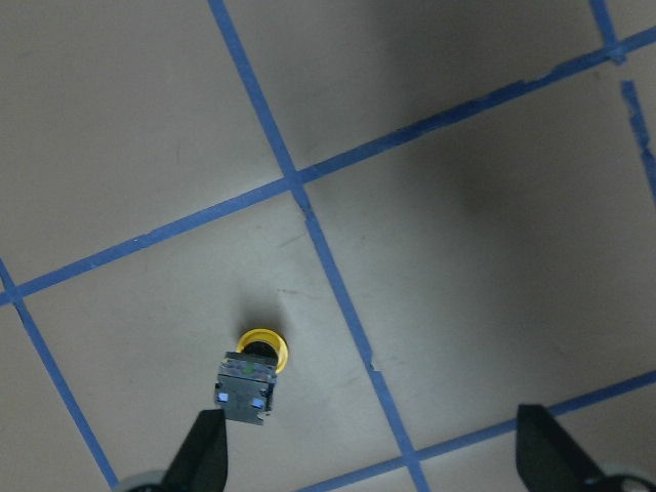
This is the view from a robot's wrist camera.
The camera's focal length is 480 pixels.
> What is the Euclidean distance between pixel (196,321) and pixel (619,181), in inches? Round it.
13
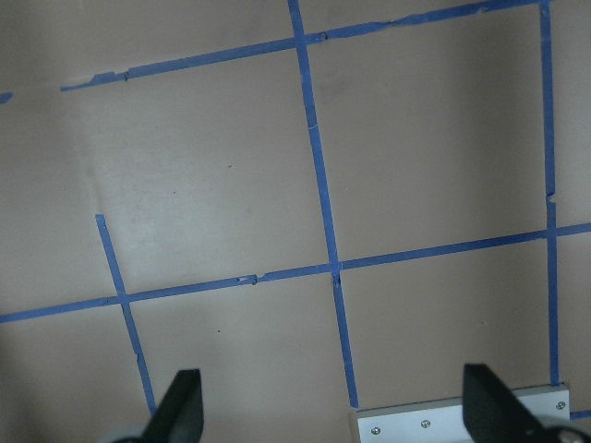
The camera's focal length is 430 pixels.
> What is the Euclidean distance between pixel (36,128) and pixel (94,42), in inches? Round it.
4
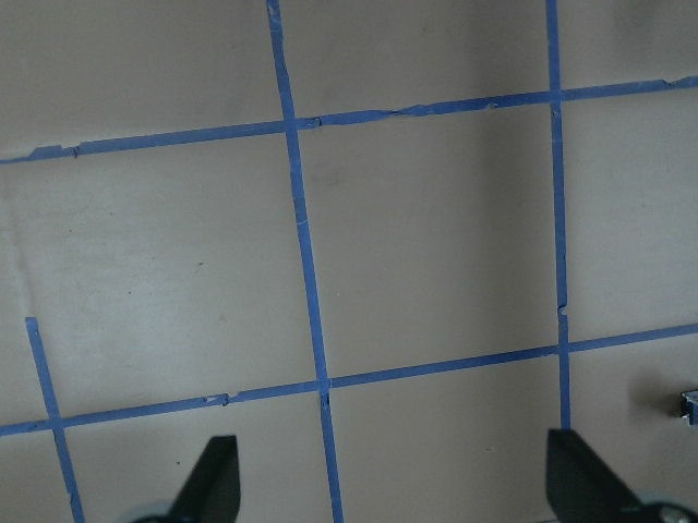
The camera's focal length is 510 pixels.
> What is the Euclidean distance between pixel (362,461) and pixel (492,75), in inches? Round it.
15
